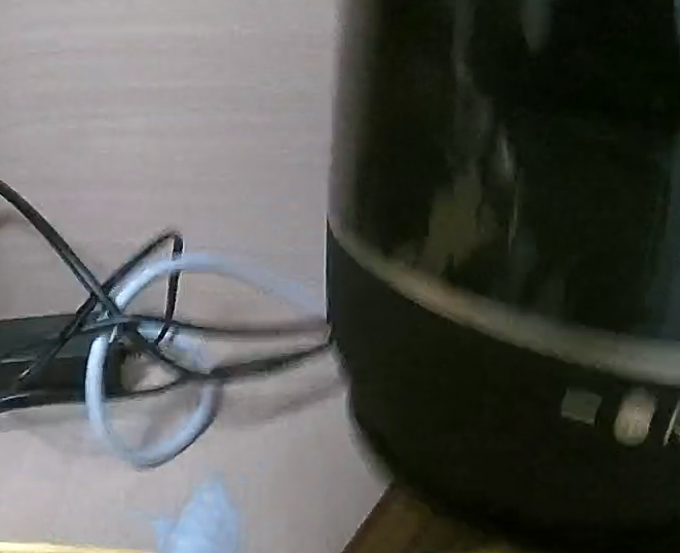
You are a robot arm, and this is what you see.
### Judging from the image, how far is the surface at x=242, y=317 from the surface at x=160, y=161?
11.2 centimeters

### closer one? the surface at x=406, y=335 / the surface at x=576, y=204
The surface at x=576, y=204

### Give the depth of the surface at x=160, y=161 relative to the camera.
44.6 centimeters

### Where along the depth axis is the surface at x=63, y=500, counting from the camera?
34.5 centimeters

